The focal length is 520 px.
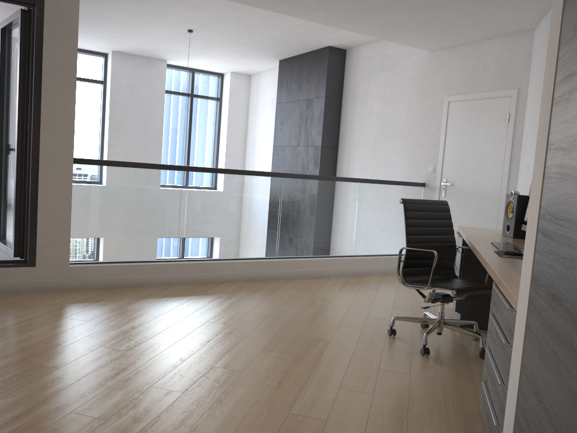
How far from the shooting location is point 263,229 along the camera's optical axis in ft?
17.4

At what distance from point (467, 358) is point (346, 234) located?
2639mm

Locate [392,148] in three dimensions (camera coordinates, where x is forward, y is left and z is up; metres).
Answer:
(6.87, -1.39, 0.91)

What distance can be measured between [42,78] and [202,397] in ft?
9.51

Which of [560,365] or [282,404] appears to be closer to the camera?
[560,365]

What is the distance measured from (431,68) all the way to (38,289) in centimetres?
495

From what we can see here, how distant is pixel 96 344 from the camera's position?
3.12 metres

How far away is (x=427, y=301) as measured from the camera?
3499mm

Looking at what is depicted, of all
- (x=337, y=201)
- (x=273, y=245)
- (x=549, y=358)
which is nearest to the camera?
(x=549, y=358)

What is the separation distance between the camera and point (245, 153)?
421 inches

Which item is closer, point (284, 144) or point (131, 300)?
point (131, 300)

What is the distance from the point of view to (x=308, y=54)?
811cm

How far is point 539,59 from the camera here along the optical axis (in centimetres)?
477

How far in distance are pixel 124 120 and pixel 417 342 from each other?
7.46 metres

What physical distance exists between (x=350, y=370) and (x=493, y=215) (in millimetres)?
3223

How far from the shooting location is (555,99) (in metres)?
1.50

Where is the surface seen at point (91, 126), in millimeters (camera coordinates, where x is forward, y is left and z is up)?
(9564, 3657, 1673)

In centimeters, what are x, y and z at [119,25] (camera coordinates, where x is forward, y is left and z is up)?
(735, 241, 272)

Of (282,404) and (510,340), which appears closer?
(510,340)

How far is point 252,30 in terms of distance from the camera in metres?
7.07

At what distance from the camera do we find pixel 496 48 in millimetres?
5506

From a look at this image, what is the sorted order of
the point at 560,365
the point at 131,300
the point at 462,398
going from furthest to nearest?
the point at 131,300
the point at 462,398
the point at 560,365

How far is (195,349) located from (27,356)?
92 centimetres
